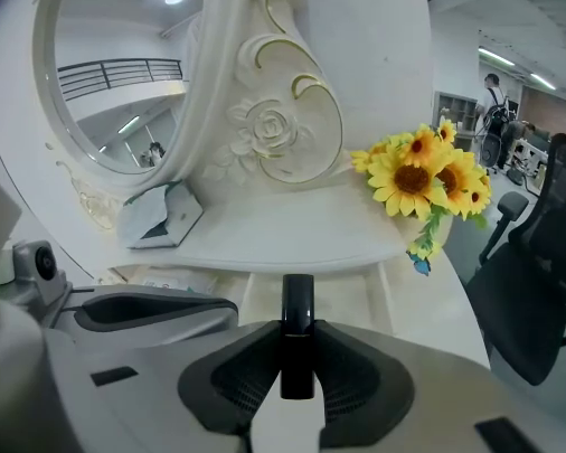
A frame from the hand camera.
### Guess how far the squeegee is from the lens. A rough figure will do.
I can't spot any squeegee.

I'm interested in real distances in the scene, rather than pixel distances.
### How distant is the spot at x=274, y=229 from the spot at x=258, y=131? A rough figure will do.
0.12 metres

